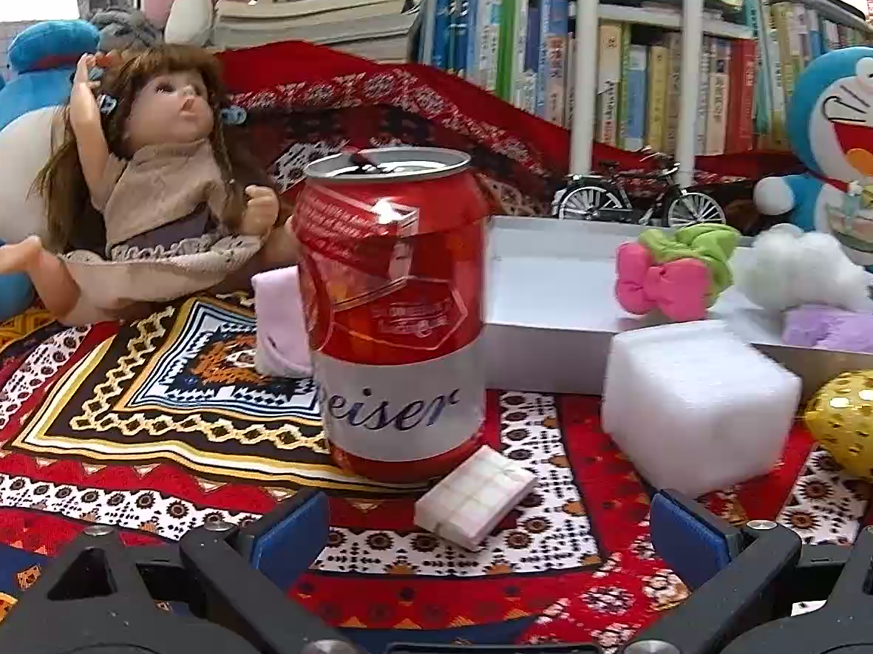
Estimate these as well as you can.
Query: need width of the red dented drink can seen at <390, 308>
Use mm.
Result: Approx. 60mm
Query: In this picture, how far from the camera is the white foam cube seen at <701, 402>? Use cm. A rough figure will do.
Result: Approx. 18cm
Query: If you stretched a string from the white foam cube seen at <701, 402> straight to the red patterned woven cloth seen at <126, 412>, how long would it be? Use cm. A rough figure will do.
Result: Approx. 26cm
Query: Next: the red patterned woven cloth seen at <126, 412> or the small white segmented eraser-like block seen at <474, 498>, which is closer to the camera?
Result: The small white segmented eraser-like block
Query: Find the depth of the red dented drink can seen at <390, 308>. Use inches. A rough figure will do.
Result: Approx. 7in
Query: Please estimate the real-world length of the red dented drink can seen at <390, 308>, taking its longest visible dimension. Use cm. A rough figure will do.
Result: Approx. 12cm
